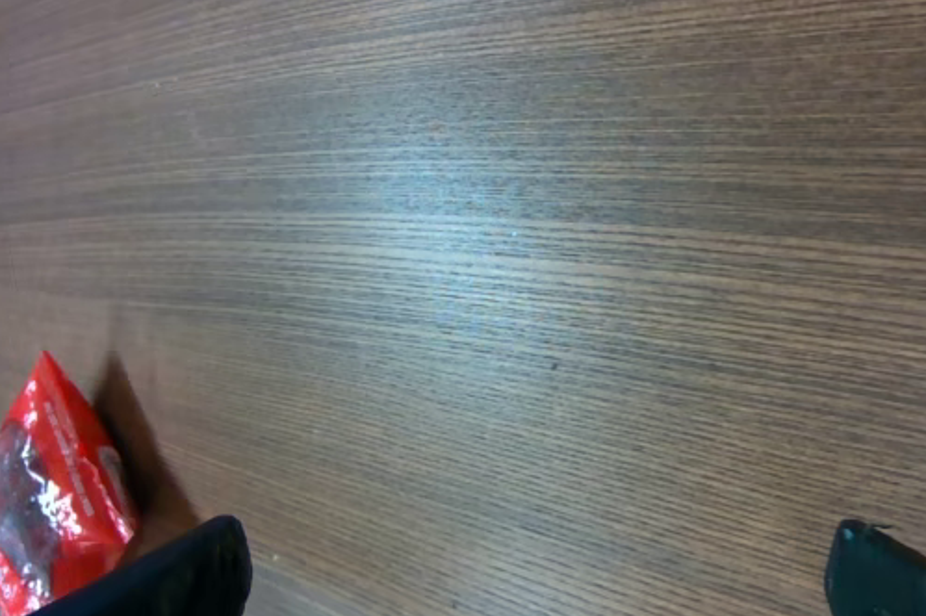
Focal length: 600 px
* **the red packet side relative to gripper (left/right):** Left.
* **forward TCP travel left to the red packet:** 13 cm.
